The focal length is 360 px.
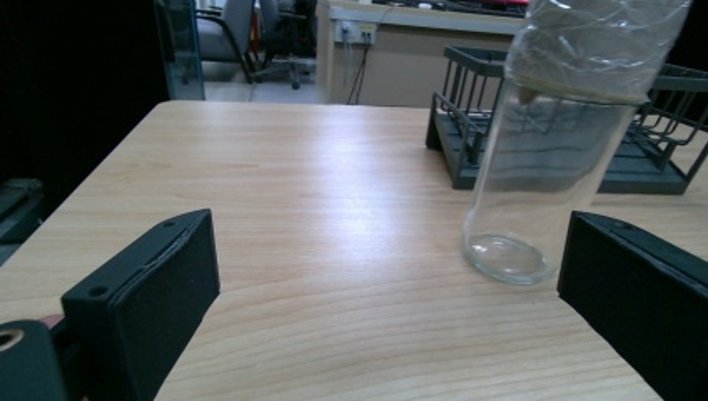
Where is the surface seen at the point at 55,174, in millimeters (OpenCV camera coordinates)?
(-953, -84, 1148)

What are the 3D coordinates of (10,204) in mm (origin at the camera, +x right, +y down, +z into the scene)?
(-1199, 14, 1257)

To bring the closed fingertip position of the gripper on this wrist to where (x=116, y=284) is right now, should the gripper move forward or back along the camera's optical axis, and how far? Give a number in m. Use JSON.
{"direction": "back", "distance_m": 0.054}

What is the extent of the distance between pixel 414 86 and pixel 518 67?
5.094 ft

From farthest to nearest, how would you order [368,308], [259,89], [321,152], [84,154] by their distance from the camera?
[259,89], [84,154], [321,152], [368,308]

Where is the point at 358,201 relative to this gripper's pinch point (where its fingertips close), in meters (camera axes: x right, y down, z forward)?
(-0.006, -0.007, 0.167)

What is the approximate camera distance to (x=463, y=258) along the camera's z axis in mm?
230

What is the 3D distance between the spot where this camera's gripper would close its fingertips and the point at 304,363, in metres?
0.084

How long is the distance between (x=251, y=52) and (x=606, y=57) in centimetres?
377.8

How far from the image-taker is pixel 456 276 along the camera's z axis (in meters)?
0.215

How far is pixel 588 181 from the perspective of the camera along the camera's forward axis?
0.584ft

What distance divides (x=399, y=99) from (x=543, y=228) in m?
1.546

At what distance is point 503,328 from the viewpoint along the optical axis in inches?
7.23

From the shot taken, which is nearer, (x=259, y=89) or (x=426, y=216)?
(x=426, y=216)

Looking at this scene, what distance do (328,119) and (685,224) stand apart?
0.357 m

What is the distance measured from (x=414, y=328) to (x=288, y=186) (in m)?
0.160

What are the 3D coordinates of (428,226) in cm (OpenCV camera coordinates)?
(5.3, 1.8, 25.8)

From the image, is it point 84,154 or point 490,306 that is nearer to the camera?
point 490,306

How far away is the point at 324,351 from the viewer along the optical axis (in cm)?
16.4

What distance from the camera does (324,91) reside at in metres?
1.680

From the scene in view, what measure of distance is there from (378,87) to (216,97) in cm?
156.1

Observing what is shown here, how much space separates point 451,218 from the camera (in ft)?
0.890

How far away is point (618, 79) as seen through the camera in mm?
149

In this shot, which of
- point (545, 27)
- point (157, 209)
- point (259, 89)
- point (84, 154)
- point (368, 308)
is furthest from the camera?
point (259, 89)

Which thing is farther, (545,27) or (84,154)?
(84,154)

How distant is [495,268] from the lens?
21.3cm

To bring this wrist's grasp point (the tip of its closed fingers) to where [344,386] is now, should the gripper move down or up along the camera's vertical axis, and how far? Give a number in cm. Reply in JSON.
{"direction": "down", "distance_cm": 7.0}
